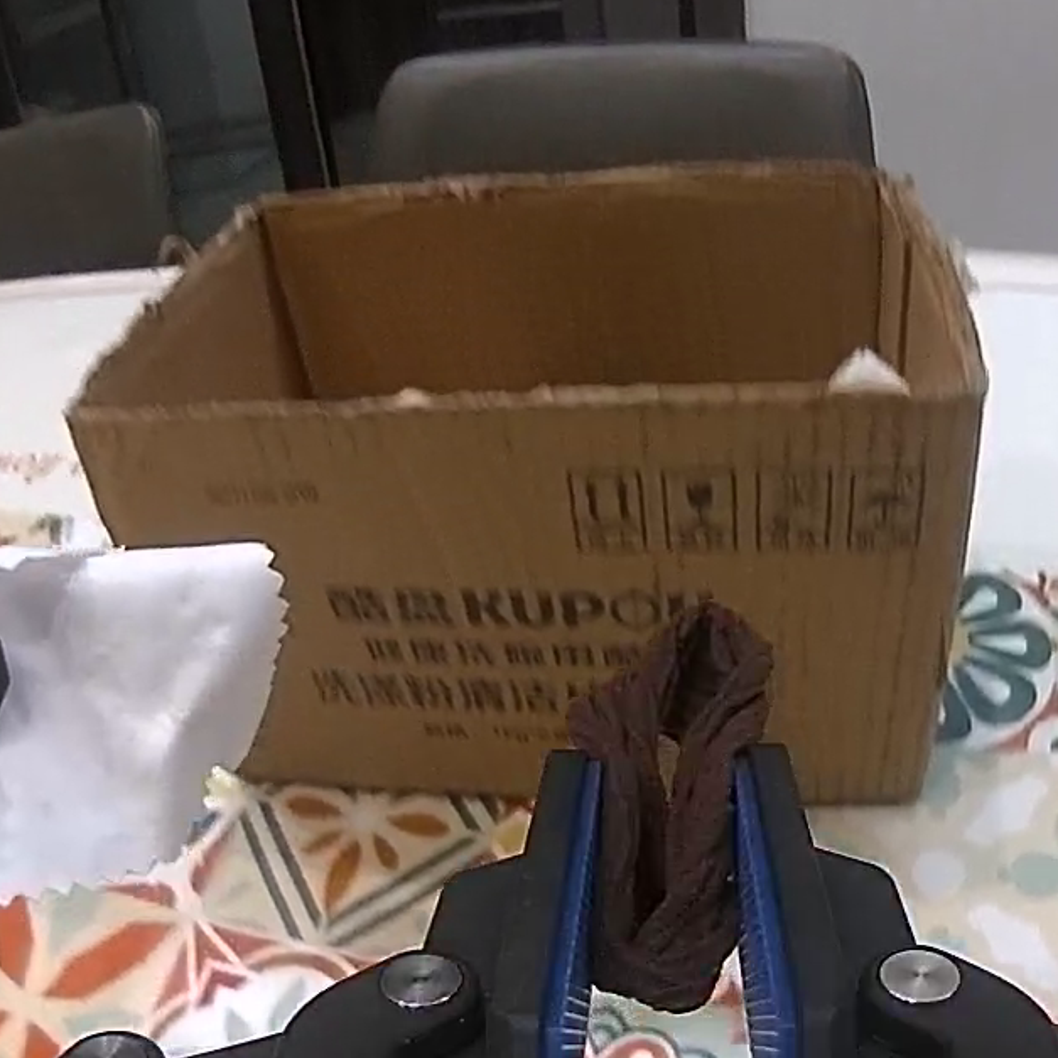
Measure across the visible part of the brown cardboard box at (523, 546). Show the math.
True size ≈ 20.4 cm
Endpoints: (519, 793), (530, 178)
Apparent size = √((530 - 519)² + (793 - 178)²) = 615 px
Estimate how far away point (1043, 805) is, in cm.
30.7
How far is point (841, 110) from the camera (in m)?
0.669
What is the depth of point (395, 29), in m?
3.234
